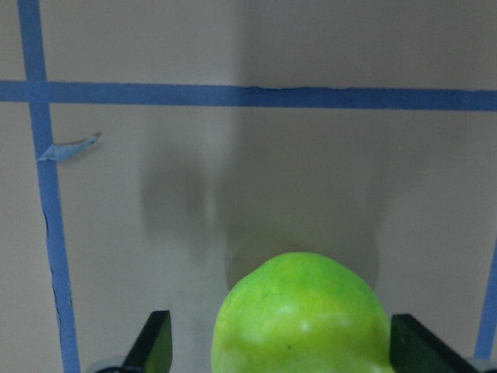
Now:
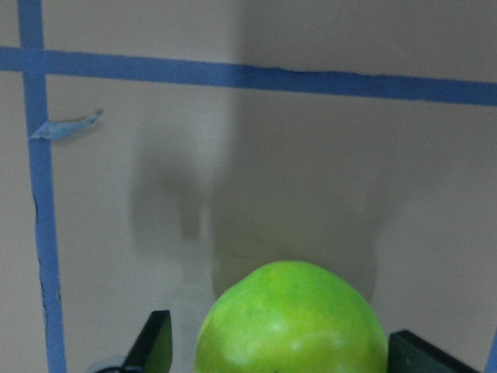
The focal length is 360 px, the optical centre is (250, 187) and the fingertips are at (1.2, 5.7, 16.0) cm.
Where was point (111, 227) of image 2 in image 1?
[118, 236]
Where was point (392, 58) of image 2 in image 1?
[359, 72]
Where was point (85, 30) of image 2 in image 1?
[84, 62]
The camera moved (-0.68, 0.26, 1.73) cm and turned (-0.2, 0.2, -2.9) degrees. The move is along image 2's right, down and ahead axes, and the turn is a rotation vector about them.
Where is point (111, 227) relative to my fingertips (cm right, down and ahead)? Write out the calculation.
Same point in image 1: (118, 236)
Lens distortion: small
Without the rotation = (118, 236) rotated by (0.2, -0.2, 2.9) degrees = (114, 228)
Shift in x = 114 - 111 = 3 px, too small to triangulate
Estimated depth ≈ 17.2 cm
Right of the camera = (x - centre x) · depth / focal length = (111 - 250) · 17.2 / 360 = -6.6 cm
Down from the camera = (y - centre y) · depth / focal length = (227 - 187) · 17.2 / 360 = 1.9 cm
Offset = (right, down, depth) - fingertips = (-6.6, 1.9, 17.2) - (1.2, 5.7, 16.0) = (-7.8, -3.8, 1.2) cm
Between the fingers? no
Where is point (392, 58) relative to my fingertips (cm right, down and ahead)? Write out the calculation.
Same point in image 1: (359, 72)
Lens distortion: small
Without the rotation = (359, 72) rotated by (0.2, -0.2, 2.9) degrees = (363, 76)
Shift in x = 363 - 392 = -29 px
Pixels from centre = 363 - 250 = 113 px
Depth = (focal length · move right - pixels from centre · move ahead) / shift = (360 · (-0.68) - 113 · 1.73) / (-29) = (-244.8 - 195.49) / (-29) = -440.29 / (-29) = 15.2 cm
Right of the camera = (x - centre x) · depth / focal length = (392 - 250) · 15.2 / 360 = 6.0 cm
Down from the camera = (y - centre y) · depth / focal length = (58 - 187) · 15.2 / 360 = -5.4 cm
Offset = (right, down, depth) - fingertips = (6.0, -5.4, 15.2) - (1.2, 5.7, 16.0) = (4.8, -11.1, -0.8) cm
Between the fingers? no
